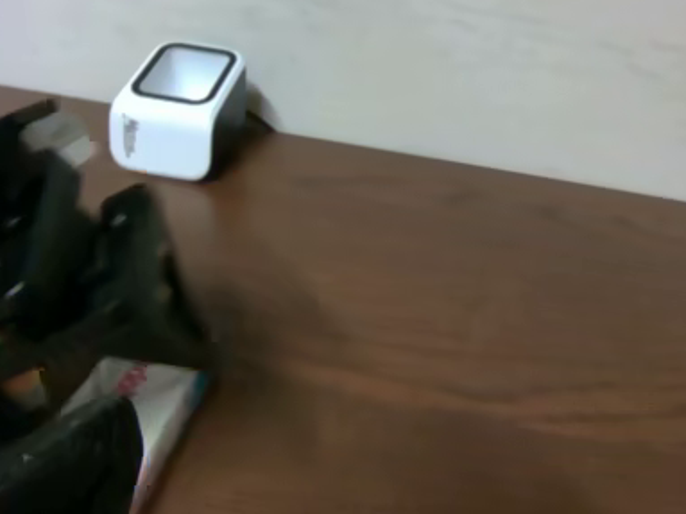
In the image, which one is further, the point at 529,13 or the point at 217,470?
the point at 529,13

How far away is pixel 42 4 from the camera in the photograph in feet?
1.97

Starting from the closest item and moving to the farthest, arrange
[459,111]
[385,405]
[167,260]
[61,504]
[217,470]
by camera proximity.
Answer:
1. [61,504]
2. [167,260]
3. [217,470]
4. [385,405]
5. [459,111]

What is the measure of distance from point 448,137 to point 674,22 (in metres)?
0.23

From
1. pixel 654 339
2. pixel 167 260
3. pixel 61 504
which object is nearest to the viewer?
pixel 61 504

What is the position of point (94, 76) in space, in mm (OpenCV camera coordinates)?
(-249, -185, 623)

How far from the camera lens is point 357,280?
40.7cm

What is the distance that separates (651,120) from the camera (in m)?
0.52

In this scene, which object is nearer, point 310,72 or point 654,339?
point 654,339

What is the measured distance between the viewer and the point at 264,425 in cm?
30.3

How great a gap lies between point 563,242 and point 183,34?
1.340 ft

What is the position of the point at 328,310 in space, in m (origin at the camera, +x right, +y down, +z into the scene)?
(-0.007, 0.034, 0.380)

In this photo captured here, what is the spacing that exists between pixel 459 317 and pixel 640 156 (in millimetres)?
309

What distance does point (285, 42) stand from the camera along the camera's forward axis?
1.831 ft

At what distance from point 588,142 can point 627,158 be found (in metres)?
0.04

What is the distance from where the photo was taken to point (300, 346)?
1.154ft

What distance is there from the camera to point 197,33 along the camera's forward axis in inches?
22.58

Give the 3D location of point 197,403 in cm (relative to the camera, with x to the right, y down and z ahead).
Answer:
(-7.2, 7.5, 31.3)

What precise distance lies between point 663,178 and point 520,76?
0.606ft

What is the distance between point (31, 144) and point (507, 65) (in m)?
0.42

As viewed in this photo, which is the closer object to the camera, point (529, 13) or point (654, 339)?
point (654, 339)

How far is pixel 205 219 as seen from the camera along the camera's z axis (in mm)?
461

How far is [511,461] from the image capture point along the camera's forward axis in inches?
11.33
